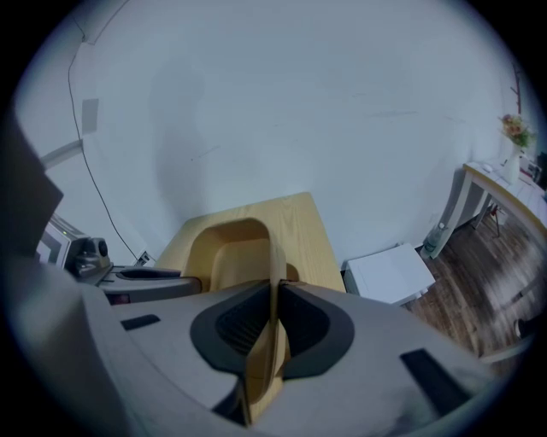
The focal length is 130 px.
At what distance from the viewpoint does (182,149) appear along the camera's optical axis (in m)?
0.386

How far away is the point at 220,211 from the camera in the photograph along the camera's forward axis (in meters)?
0.536

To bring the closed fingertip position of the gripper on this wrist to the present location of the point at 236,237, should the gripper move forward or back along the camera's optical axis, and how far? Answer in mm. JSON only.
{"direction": "forward", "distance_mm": 52}

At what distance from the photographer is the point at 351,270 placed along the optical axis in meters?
0.586

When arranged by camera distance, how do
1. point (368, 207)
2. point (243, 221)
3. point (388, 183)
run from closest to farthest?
point (243, 221), point (388, 183), point (368, 207)

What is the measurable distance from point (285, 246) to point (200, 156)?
0.423m

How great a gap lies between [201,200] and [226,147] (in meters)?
0.255

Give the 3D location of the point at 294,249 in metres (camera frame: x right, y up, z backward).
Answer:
(0.045, -0.076, -0.283)

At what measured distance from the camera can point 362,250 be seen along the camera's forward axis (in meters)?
0.633

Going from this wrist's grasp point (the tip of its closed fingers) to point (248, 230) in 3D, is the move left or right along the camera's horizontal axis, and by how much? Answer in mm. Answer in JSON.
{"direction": "left", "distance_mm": 24}

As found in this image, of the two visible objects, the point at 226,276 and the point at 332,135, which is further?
the point at 332,135

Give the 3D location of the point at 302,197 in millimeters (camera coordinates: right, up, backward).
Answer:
(97, 65, -443)

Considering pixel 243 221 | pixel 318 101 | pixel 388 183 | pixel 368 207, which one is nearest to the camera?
pixel 243 221

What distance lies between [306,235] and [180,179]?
528 mm

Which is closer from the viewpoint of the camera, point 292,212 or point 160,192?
point 292,212

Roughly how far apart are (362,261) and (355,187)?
42.6 cm

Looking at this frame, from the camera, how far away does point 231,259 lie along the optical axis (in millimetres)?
157

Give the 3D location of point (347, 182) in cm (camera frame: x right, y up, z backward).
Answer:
(26.7, 12.4, -42.7)

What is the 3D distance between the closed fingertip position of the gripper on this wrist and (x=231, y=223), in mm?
76

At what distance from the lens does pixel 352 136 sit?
1.101 feet

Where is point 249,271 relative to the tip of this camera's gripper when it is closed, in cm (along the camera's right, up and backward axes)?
(-2.2, -1.3, -3.8)

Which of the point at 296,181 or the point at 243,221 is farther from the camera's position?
the point at 296,181

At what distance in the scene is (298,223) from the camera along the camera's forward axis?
34.7 centimetres

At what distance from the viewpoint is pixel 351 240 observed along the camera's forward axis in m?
0.590

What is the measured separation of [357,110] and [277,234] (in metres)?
0.450

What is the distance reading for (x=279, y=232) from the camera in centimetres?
34.1

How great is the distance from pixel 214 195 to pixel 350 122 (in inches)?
21.74
